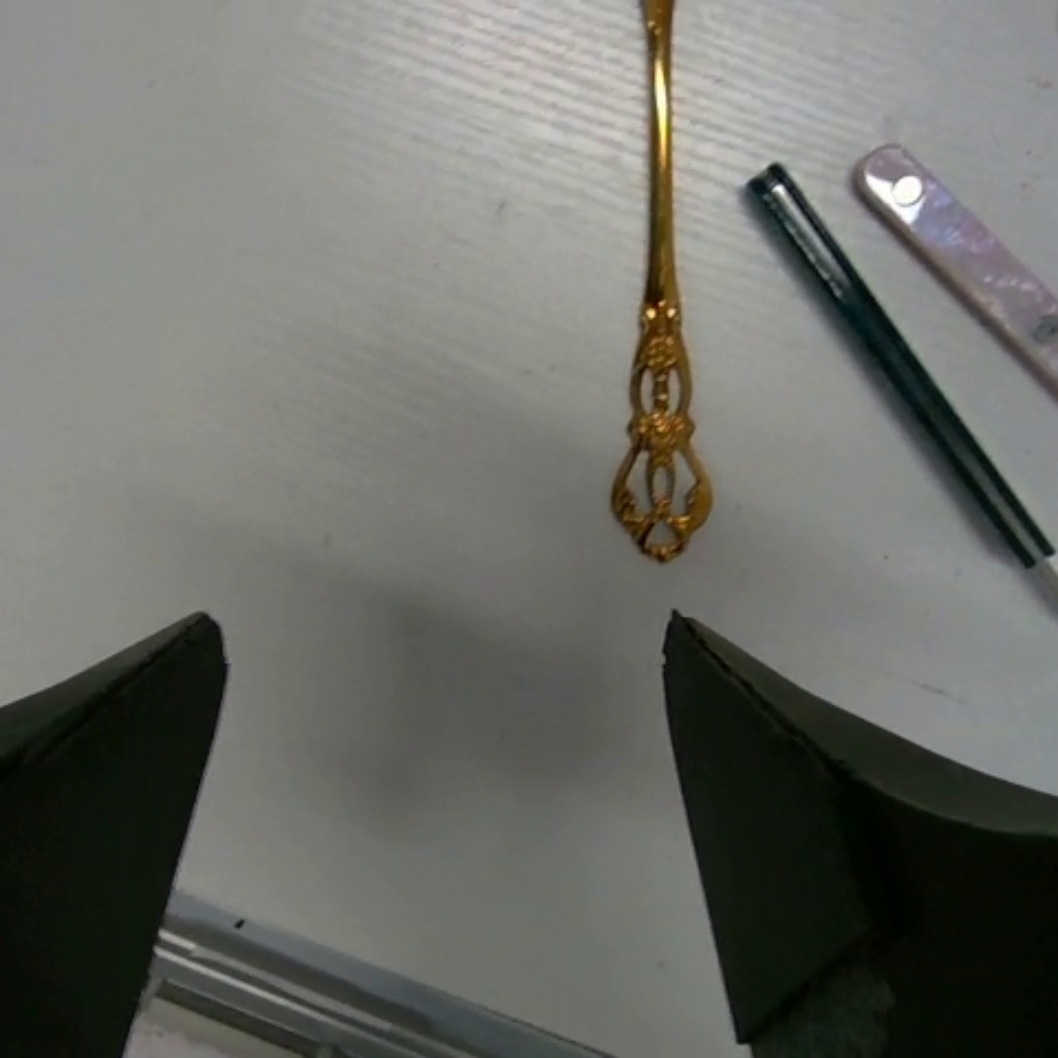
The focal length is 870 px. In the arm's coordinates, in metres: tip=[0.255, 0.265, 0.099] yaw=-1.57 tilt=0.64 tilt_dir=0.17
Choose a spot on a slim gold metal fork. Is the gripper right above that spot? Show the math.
Slim gold metal fork: pixel (662, 523)
Spot straight below the gripper: (495, 523)
Gap right in the image ≈ 0.045 m
Gap up in the image ≈ 0.002 m
Image right, in the arm's axes = (cos(yaw), sin(yaw)) = (cos(-1.57), sin(-1.57)) = (0.001, -1.000)
Image up, in the arm's axes = (-sin(yaw), cos(yaw)) = (1.000, 0.001)
Move = gap right × image right + gap up × image up = 0.045 × (0.001, -1.000) + 0.002 × (1.000, 0.001) = (0.002, -0.045) m
New position = tip + move = (0.255, 0.265) + (0.002, -0.045) = (0.257, 0.220) m
Length of the move = √(0.002² + (-0.045)²) = 0.045 m
Lined up (within 0.02 m)? 0.045 ≥ 0.02, so no
